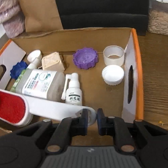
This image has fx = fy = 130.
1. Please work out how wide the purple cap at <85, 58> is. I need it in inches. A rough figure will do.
2 inches
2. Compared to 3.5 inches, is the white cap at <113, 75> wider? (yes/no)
no
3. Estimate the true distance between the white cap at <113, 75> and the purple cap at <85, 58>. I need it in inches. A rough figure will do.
3 inches
